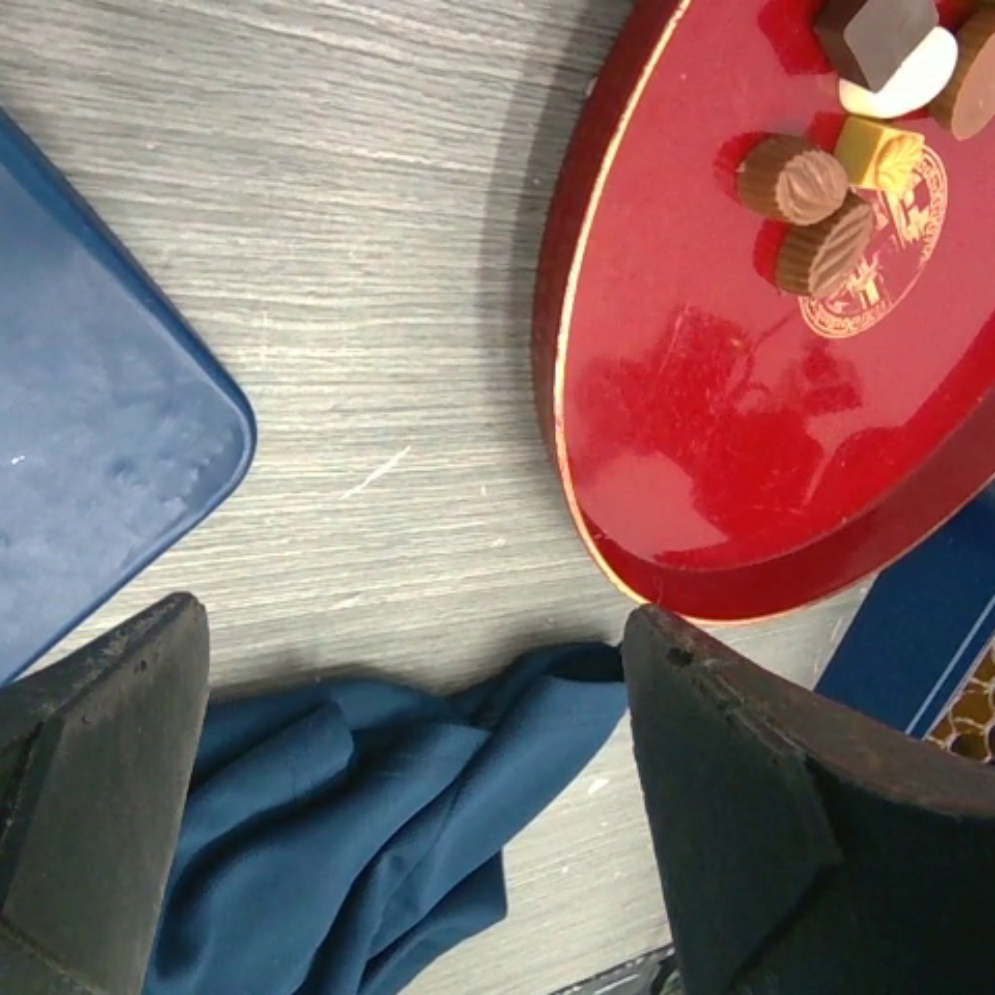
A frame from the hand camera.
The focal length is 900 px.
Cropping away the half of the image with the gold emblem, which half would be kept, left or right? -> left
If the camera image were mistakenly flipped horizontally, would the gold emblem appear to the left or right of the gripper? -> left
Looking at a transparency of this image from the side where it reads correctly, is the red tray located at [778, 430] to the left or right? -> right
